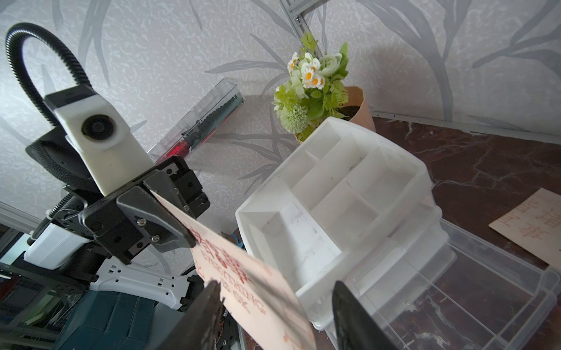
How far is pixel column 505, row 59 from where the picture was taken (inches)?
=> approximately 13.8 in
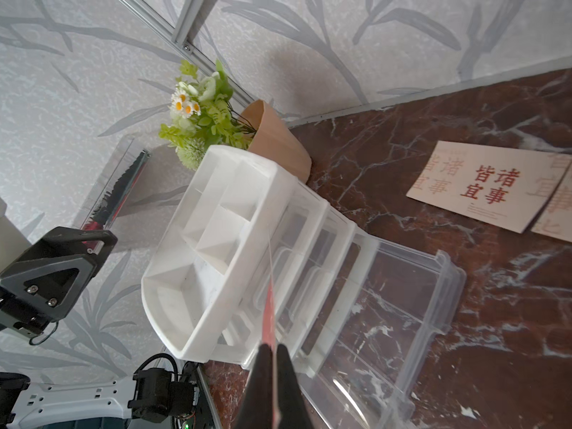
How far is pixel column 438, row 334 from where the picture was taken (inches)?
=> approximately 11.9 in
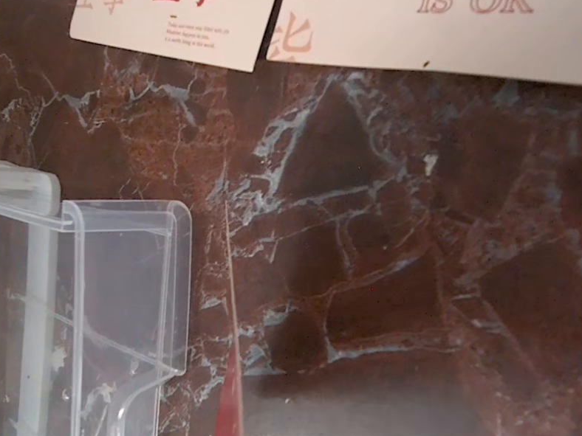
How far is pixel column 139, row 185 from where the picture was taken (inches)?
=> approximately 10.0 in
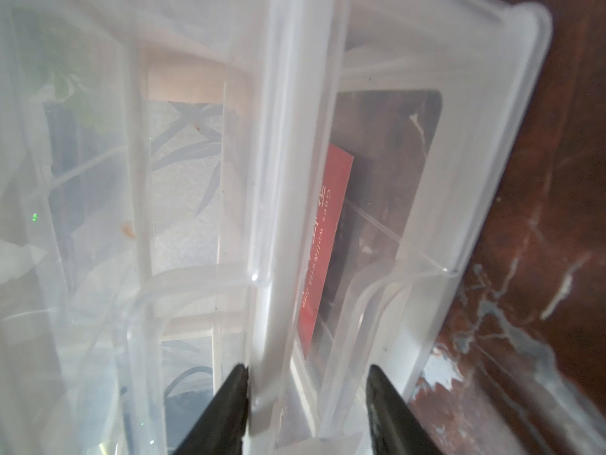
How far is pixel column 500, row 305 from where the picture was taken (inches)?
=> approximately 3.2 in
